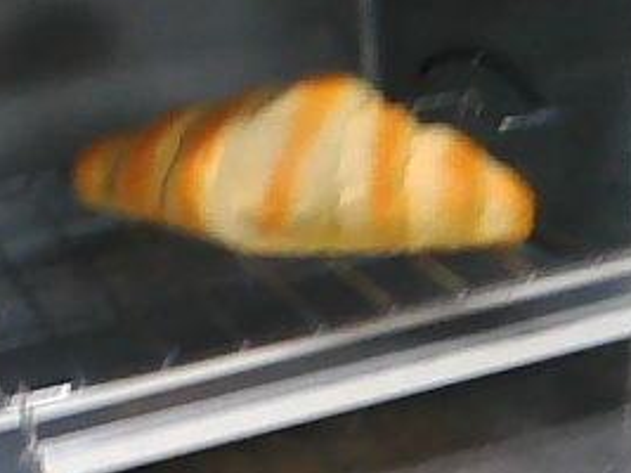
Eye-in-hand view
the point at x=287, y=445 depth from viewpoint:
41.0 cm
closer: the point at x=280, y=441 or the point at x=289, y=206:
the point at x=289, y=206
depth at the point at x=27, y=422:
34.8 cm
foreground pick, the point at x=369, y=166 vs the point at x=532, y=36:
the point at x=369, y=166
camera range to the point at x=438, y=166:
36.1 cm
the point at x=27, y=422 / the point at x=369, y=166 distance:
13.1 cm
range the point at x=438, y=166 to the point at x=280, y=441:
11.8 cm
